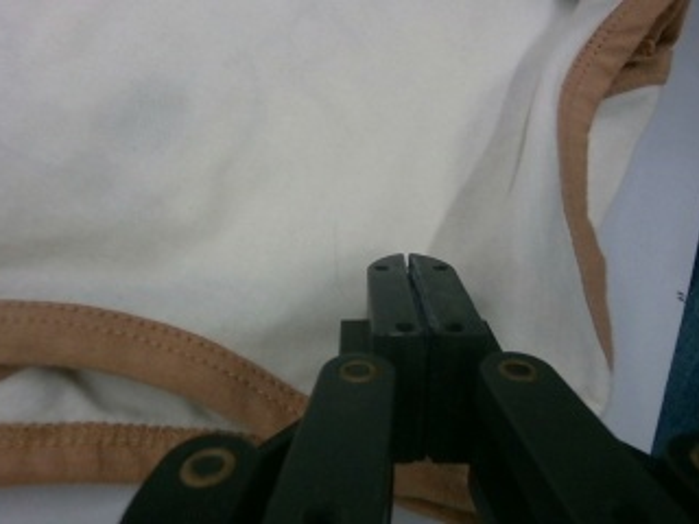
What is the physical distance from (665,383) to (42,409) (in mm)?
155

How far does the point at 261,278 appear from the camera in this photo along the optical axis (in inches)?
4.53

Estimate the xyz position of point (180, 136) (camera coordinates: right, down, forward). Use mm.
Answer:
(-43, -32, 123)

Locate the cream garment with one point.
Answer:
[180, 140]

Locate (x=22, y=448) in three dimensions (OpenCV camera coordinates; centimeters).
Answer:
(-6.2, 3.6, 9.2)

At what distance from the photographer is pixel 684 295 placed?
14.3 centimetres

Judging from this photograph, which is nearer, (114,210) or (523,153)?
(114,210)

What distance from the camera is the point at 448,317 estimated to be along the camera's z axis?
0.08 metres

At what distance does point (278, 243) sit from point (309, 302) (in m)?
0.02

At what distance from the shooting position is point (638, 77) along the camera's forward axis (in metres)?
0.16

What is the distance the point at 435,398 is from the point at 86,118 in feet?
0.35

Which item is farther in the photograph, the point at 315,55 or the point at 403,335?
the point at 315,55

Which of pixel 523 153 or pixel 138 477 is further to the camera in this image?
pixel 523 153

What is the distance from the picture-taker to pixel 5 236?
10.6 centimetres

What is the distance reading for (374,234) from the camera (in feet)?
0.41

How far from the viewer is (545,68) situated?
15.3 cm

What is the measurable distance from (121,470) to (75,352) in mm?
25

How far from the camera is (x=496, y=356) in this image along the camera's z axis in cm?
7.3
